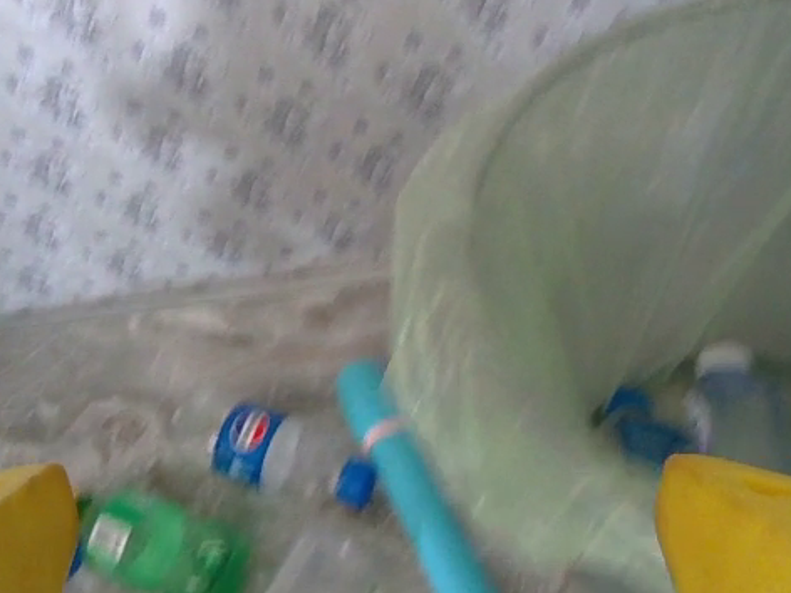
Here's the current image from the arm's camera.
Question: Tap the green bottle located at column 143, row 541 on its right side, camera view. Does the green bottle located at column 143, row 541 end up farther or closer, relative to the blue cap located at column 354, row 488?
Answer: Farther

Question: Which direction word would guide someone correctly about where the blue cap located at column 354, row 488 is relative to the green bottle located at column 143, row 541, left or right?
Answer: Right

